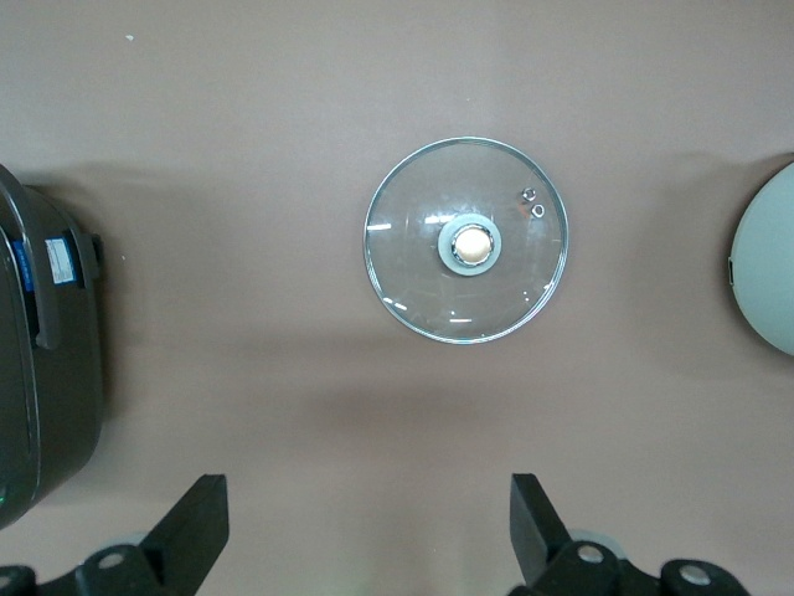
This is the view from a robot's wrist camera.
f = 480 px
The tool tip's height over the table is 41.8 cm.
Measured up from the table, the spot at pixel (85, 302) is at 6.6 cm.
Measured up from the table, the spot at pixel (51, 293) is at 13.2 cm.
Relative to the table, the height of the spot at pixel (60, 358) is 11.6 cm.
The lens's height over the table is 57.0 cm.
